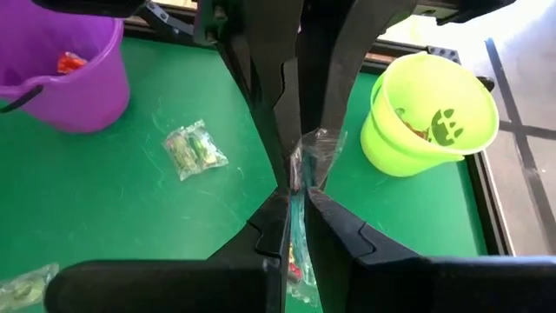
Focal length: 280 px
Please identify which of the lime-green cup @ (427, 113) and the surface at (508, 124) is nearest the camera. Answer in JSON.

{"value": "lime-green cup @ (427, 113)"}

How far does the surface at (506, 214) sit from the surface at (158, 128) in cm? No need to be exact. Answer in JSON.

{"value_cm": 163}

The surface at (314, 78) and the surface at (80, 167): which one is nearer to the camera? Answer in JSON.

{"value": "surface at (314, 78)"}

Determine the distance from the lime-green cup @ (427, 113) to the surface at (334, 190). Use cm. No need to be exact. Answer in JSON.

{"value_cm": 19}

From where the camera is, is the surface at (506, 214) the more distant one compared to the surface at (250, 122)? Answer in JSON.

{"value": true}

